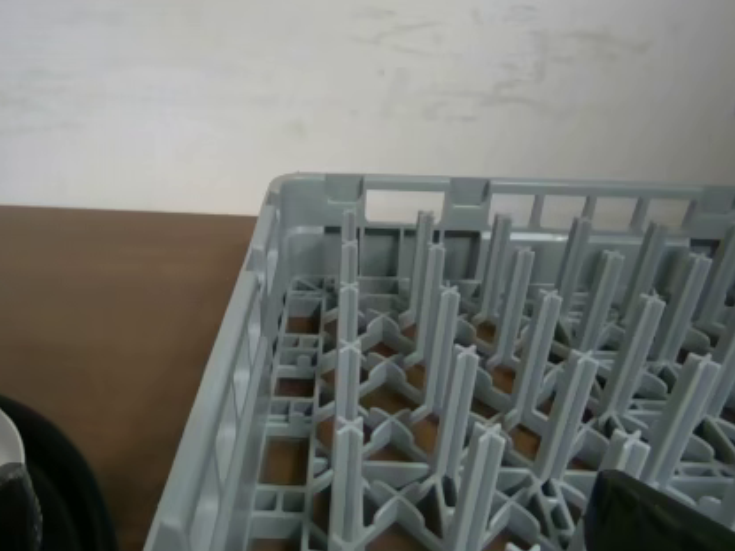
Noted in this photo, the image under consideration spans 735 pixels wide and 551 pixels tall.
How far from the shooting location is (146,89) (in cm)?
56.4

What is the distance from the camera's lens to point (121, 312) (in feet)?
1.465

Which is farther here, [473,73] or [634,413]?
[473,73]

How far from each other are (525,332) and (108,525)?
0.302 metres

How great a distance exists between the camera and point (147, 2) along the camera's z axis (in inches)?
20.75

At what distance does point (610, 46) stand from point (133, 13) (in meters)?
0.445

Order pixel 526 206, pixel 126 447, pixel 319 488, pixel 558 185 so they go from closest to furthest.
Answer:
pixel 319 488 < pixel 126 447 < pixel 558 185 < pixel 526 206

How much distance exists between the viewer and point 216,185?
0.612m

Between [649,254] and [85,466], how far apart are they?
0.393 m

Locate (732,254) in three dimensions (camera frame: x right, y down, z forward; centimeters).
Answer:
(25.8, -1.5, 43.5)

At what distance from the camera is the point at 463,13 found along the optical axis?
1.756 ft

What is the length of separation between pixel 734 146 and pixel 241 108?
0.482 m

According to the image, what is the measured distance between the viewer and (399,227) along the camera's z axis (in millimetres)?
476

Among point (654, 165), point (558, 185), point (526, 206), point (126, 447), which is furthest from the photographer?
point (654, 165)

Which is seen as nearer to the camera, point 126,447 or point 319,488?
point 319,488

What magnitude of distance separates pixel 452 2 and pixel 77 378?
44.7 centimetres

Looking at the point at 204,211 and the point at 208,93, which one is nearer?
the point at 208,93

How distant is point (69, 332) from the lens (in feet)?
1.376

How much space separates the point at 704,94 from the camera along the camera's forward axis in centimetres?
56.9

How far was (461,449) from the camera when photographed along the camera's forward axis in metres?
0.296

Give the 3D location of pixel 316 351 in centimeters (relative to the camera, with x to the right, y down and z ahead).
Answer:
(-3.6, 5.2, 39.0)

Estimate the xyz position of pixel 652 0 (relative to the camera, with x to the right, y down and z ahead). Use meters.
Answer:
(0.248, -0.240, 0.532)

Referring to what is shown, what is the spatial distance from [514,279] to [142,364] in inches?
10.25
